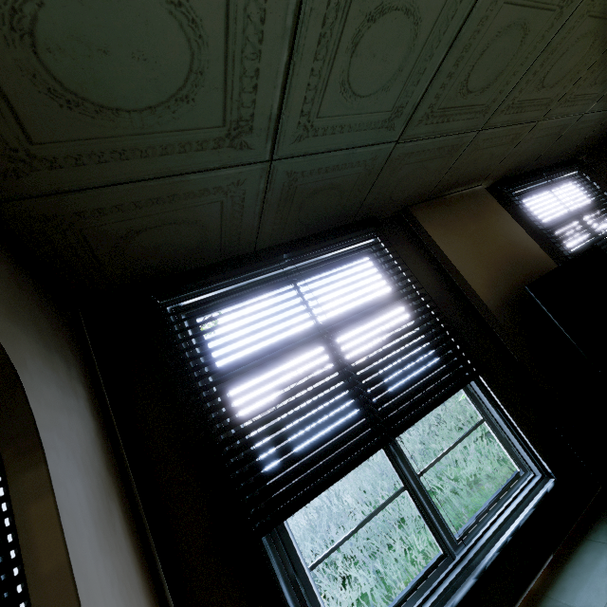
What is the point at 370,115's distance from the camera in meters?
1.78

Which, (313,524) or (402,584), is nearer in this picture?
(402,584)

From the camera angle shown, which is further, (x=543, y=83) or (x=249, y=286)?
(x=543, y=83)

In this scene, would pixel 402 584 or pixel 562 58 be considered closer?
pixel 562 58

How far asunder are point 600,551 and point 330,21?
10.5ft

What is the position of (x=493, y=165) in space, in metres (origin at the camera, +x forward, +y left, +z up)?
(3.38, -2.12, 1.54)

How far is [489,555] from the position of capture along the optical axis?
1872 mm

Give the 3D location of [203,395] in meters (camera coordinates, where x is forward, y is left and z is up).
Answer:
(1.89, 0.62, -0.57)

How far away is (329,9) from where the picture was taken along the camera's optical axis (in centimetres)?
119

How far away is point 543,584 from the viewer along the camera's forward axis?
184 cm

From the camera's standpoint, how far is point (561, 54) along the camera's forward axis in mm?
2225

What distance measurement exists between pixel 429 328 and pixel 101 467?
234 cm

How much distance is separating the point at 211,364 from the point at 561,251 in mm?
4128

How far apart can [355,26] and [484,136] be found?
6.53 ft

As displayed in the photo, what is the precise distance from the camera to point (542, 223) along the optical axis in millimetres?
3754

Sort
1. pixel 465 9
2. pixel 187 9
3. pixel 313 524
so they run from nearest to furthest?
pixel 187 9, pixel 465 9, pixel 313 524

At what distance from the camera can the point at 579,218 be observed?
4.00m

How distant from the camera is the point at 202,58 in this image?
111 centimetres

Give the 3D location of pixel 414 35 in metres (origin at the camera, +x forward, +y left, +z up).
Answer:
(1.48, -0.54, 1.31)

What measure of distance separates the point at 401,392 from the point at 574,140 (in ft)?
14.7

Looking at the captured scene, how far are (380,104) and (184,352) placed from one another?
6.22ft

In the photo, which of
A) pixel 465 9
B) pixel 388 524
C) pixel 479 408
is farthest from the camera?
pixel 388 524

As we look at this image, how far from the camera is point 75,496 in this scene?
1.04 m
